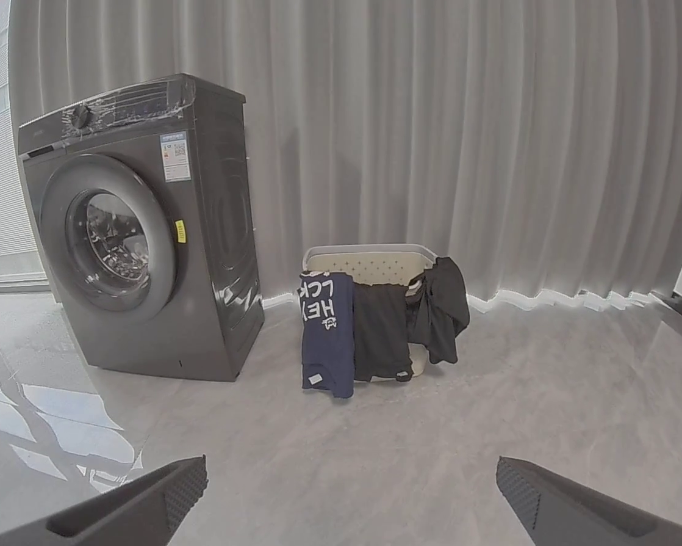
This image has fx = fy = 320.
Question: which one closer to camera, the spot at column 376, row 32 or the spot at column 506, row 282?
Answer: spot at column 376, row 32

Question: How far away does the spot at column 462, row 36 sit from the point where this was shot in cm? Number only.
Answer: 98.5

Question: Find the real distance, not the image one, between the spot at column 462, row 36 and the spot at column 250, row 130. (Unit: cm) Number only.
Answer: 86.2

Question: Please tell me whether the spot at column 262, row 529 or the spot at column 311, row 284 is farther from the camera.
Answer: spot at column 311, row 284

